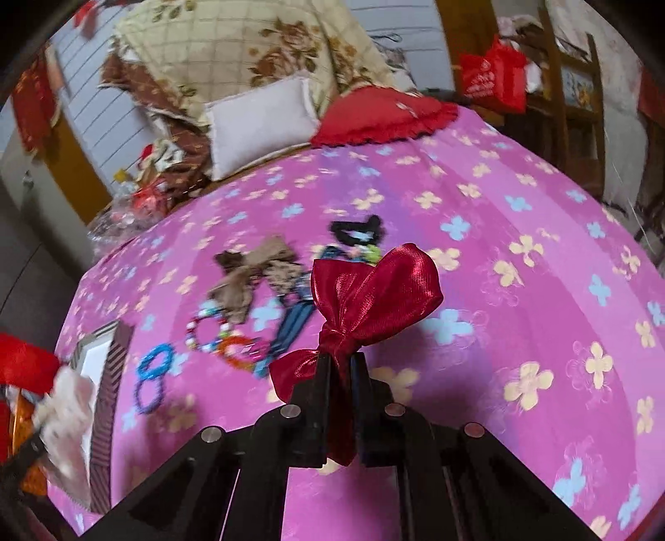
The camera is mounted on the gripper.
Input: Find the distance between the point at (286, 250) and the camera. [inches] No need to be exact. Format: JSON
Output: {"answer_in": 12}
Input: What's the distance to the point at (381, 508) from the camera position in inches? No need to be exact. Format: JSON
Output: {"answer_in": 5}
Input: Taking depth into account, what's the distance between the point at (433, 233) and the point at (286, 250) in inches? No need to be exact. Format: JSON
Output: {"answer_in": 7}
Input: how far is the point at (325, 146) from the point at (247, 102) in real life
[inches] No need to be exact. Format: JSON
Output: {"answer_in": 19}
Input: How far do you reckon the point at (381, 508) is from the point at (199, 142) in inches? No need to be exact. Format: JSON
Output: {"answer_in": 43}
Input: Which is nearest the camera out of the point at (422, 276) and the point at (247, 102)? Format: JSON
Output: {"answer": "point at (422, 276)"}
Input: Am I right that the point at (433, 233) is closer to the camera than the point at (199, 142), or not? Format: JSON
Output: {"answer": true}
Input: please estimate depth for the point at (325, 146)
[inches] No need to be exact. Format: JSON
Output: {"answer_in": 22}
